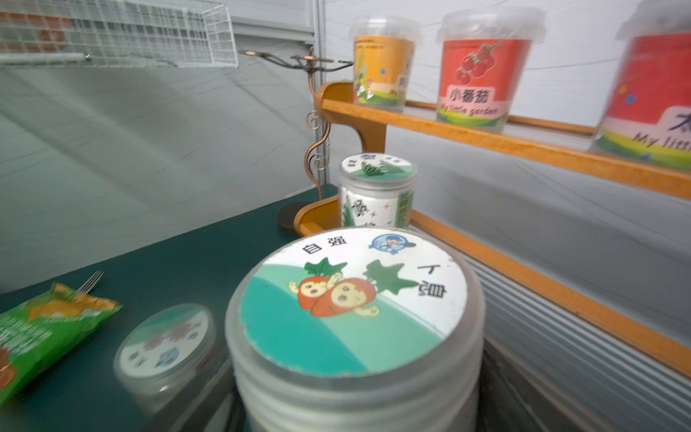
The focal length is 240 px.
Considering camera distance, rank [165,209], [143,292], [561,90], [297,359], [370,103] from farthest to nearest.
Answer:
[165,209] → [143,292] → [561,90] → [370,103] → [297,359]

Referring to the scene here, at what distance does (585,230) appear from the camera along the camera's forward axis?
15.12 inches

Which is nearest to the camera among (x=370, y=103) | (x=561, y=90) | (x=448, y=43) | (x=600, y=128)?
(x=600, y=128)

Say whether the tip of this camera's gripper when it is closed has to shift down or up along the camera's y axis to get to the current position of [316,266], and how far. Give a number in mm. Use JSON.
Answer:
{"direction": "up", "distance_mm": 31}

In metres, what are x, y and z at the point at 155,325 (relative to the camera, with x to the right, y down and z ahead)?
(-0.215, 0.117, 0.261)

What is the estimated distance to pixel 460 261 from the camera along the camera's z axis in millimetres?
93

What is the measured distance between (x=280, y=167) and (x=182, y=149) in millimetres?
236

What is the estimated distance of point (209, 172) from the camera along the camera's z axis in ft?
1.908

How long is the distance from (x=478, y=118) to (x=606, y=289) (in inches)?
16.03

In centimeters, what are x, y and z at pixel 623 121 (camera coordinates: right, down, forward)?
(14.1, -4.3, 12.6)

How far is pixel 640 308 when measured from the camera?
0.355 m

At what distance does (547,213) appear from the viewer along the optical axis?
1.370ft

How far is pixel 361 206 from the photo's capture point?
0.241 meters

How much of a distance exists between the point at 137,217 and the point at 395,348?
2.157ft

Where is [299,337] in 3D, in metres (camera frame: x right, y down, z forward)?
(-0.015, 0.033, 0.066)

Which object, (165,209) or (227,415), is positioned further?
(165,209)

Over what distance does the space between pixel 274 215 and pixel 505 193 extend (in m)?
0.533

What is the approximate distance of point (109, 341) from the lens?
13.33 inches

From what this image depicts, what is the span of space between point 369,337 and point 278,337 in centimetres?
2.5

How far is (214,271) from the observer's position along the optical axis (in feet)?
1.505

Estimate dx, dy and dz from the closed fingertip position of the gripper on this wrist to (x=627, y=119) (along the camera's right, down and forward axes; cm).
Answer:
(14.1, -9.4, 3.0)

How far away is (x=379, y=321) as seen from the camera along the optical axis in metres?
0.071

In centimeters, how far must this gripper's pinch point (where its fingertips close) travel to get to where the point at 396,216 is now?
16.2

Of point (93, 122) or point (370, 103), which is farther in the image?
point (93, 122)

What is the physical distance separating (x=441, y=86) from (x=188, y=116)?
1.779 feet

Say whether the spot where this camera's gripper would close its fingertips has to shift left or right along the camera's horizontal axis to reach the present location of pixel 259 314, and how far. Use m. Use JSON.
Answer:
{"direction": "left", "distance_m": 0.029}

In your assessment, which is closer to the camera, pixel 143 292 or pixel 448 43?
pixel 448 43
